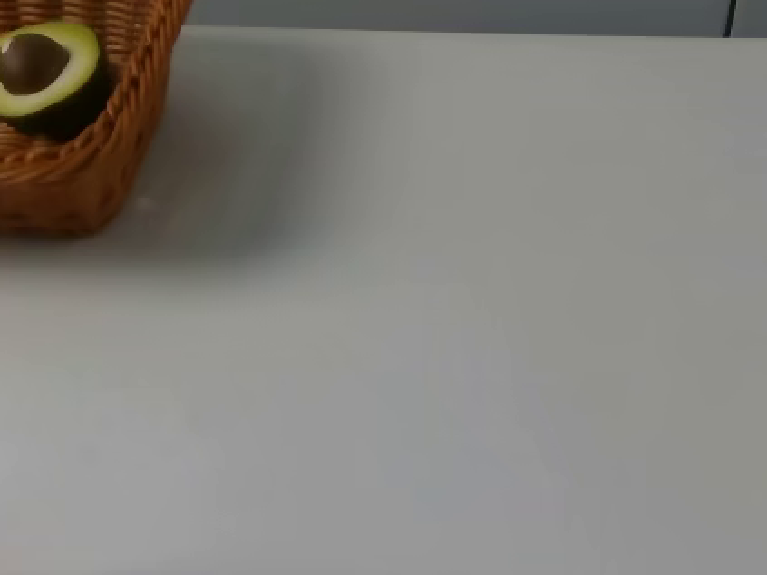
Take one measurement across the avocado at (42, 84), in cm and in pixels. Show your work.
Real size ~ 5.7 cm
Edges: (42, 24), (42, 135)
Size in pixels = 135 - 24 = 111 px
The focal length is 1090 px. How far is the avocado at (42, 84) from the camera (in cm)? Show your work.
Distance from the camera = focal length * real size / size in pixels = 1090 * 5.7 / 111 = 56.0 cm
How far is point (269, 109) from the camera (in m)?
0.608
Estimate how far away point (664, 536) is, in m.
0.432
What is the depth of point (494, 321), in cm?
50.6
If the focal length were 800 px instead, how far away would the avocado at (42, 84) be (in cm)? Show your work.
Distance from the camera = focal length * real size / size in pixels = 800 * 5.7 / 111 = 41.1 cm
